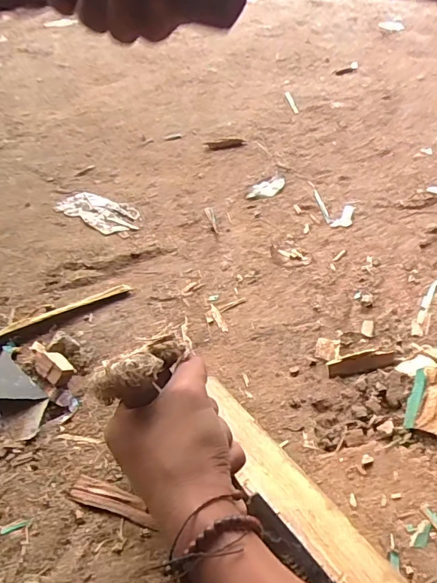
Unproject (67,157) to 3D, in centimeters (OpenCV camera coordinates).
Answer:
(-24.1, -21.5, 74.9)

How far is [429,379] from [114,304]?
12.95 inches

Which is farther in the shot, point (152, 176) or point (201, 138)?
point (201, 138)

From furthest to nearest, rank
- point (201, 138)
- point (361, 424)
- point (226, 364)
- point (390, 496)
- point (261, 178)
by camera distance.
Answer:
point (201, 138) > point (261, 178) > point (226, 364) > point (361, 424) > point (390, 496)

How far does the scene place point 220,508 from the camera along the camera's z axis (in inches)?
8.46

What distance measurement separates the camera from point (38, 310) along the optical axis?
0.521 metres

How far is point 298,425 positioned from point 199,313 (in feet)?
0.528

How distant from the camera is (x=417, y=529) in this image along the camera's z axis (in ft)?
1.134

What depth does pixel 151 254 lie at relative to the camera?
580mm

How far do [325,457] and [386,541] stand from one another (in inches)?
2.91

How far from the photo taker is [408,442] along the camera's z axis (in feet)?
1.315

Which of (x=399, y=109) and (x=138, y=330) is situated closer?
(x=138, y=330)

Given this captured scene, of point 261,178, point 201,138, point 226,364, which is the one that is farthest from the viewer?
point 201,138

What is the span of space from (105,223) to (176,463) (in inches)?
17.57

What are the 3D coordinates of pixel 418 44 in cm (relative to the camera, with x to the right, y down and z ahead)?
(45.4, -55.9, 105.9)

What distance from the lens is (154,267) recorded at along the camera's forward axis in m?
0.567

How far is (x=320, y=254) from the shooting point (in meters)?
0.576

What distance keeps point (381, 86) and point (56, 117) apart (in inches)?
24.23

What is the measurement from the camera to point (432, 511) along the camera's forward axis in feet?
1.165

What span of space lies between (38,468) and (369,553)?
10.55 inches

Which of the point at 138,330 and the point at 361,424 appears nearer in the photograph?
the point at 361,424

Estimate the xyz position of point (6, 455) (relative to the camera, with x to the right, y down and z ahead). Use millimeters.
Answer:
(-183, 142, 403)

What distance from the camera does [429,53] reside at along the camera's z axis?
1033 millimetres
